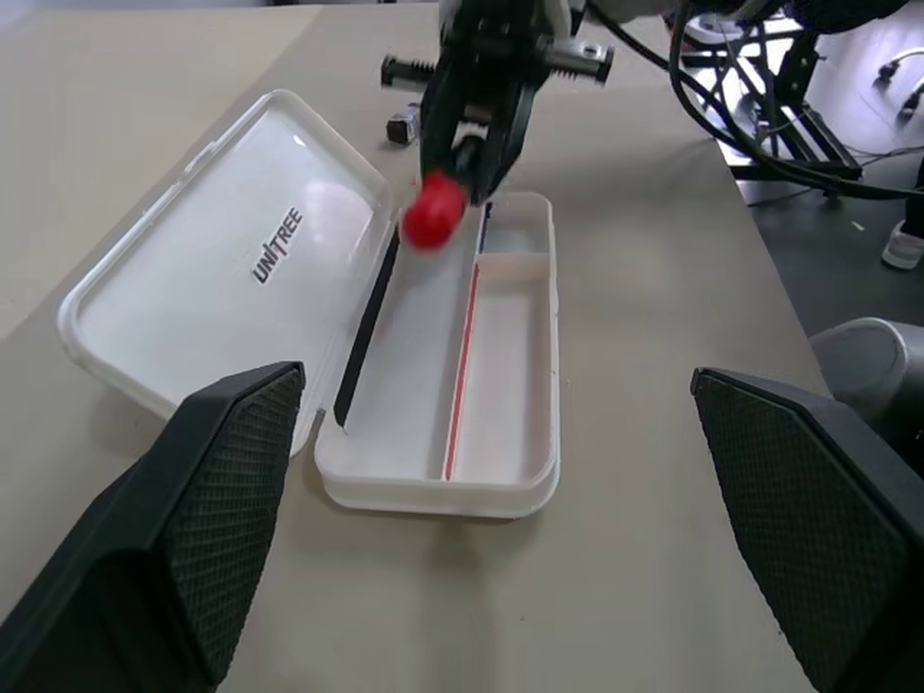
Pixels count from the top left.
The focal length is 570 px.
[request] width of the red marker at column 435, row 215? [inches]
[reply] 0.7in.
